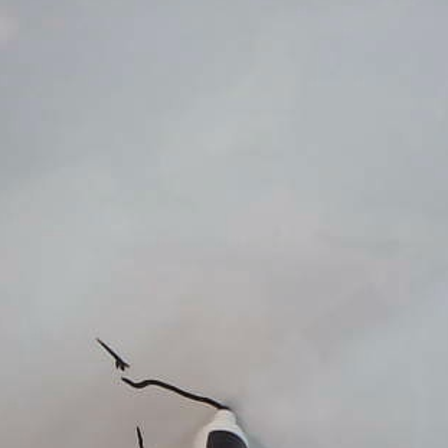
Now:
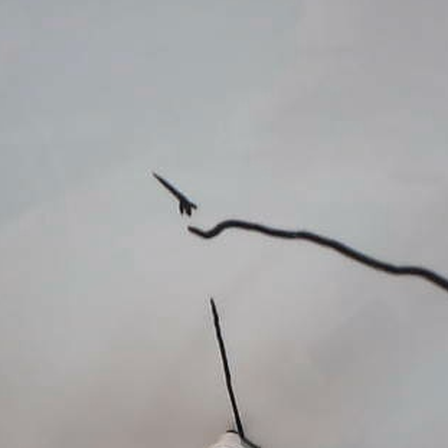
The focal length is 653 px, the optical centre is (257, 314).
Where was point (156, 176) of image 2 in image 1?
[98, 340]
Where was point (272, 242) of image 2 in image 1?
[185, 400]
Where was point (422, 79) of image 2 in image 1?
[285, 330]
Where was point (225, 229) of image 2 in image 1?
[150, 385]
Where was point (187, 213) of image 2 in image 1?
[121, 369]
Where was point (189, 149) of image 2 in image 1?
[125, 329]
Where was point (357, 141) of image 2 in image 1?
[244, 354]
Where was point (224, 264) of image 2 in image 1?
[148, 407]
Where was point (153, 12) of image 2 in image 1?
[102, 242]
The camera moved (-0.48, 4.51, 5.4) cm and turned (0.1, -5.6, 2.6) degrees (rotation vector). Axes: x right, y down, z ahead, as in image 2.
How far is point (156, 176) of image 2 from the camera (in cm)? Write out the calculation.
In image 1: (98, 340)
Lens distortion: small
Corrected for the turn = (98, 340) rotated by (-0.1, 5.6, -2.6) degrees = (166, 346)
Shift in y = 346 - 176 = 170 px
Pixels from centre = 346 - 314 = 32 px
Depth = (focal length * move down - pixels from centre * move ahead) / shift = (653 * 4.51 - 32 * 5.4) / 170 = (2945.03 - 172.8) / 170 = 2772.23 / 170 = 16.3 cm
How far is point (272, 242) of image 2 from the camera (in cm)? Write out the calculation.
In image 1: (185, 400)
Lens distortion: small
Corrected for the turn = (185, 400) rotated by (-0.1, 5.6, -2.6) degrees = (253, 402)
Shift in y = 402 - 242 = 160 px
Pixels from centre = 402 - 314 = 88 px
Depth = (focal length * move down - pixels from centre * move ahead) / shift = (653 * 4.51 - 88 * 5.4) / 160 = (2945.03 - 475.2) / 160 = 2469.83 / 160 = 15.4 cm
